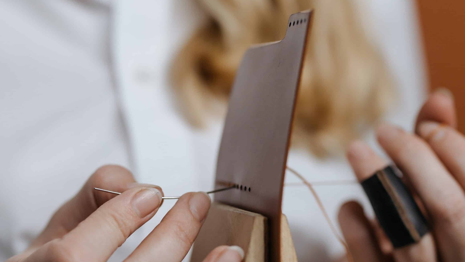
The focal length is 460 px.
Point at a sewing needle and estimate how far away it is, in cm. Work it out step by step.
Pixel: (166, 198)
Endpoints: (93, 188), (234, 187)
Size in the image = √((234 − 93)² + (188 − 187)²) = 141 px
Real size ≈ 5.0 cm
Distance = focal length × real size ÷ size in the image = 460 × 5.0 ÷ 141 = 16.3 cm
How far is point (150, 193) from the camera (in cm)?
14.9
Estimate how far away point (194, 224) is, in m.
0.151
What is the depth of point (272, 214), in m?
0.145
